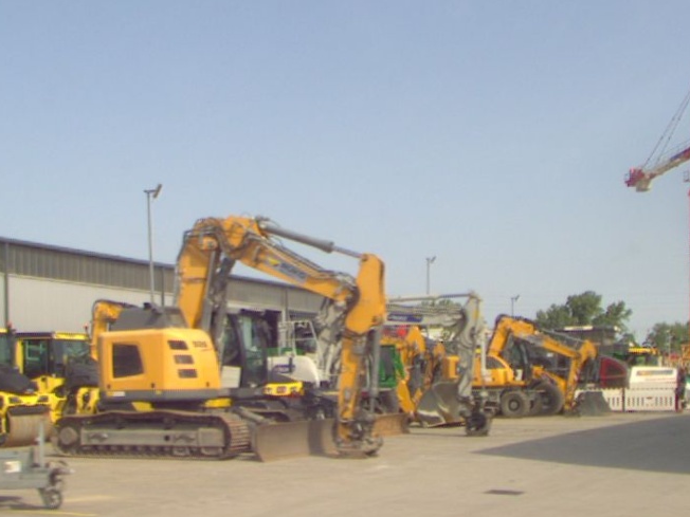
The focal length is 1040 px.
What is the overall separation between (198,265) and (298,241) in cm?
239

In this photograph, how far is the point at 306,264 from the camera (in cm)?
2052

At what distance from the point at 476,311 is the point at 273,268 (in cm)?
732

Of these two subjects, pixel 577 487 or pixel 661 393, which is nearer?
pixel 577 487

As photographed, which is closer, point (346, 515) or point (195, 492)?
point (346, 515)

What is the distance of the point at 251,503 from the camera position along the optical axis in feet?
41.3

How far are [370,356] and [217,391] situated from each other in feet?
10.6

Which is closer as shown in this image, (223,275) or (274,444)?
(274,444)

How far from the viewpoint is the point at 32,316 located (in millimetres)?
47906

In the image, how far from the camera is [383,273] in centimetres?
1986

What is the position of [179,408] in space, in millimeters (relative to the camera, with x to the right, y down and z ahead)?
(-3465, 2984, 21311)

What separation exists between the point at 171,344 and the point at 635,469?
352 inches

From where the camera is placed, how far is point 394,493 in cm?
1417

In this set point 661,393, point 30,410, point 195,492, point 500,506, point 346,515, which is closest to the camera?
point 346,515

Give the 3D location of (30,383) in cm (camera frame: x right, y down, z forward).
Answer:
(-805, 303, 2587)

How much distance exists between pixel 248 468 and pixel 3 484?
22.2 feet

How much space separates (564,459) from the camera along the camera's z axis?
19.7 m

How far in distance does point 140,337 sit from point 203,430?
2334 millimetres

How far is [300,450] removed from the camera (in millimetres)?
20426

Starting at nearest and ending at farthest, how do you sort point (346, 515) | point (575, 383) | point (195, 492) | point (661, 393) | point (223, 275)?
point (346, 515) → point (195, 492) → point (223, 275) → point (575, 383) → point (661, 393)

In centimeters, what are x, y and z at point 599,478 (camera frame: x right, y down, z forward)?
(395, 331, 1635)

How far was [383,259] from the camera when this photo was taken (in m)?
20.1

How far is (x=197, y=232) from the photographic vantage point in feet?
71.3
